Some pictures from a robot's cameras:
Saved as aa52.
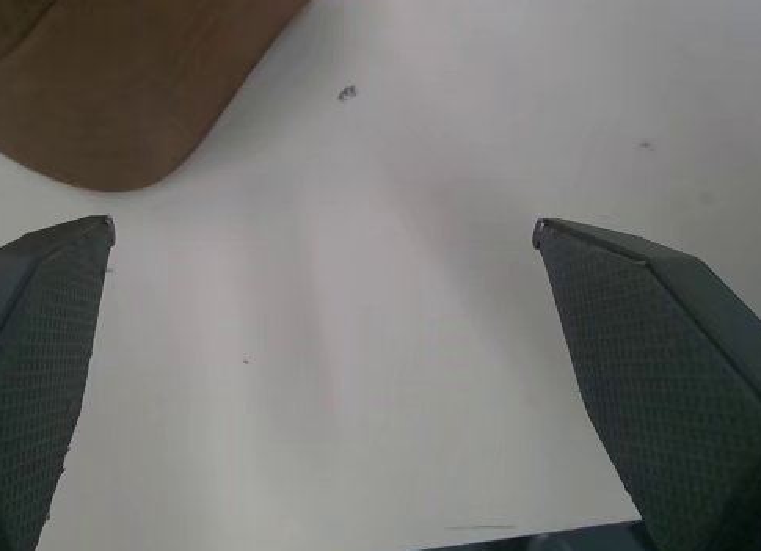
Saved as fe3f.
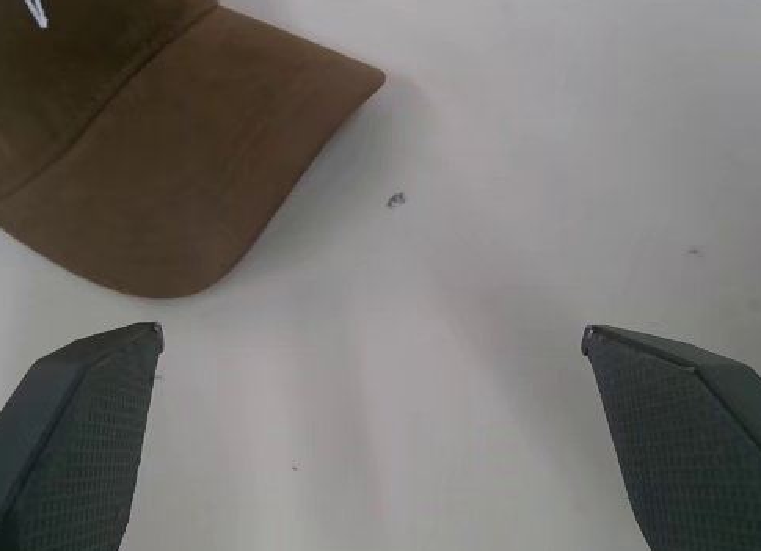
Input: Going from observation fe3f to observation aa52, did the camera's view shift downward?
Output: yes
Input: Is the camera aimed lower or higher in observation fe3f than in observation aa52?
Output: higher
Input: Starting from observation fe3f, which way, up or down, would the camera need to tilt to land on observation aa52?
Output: down
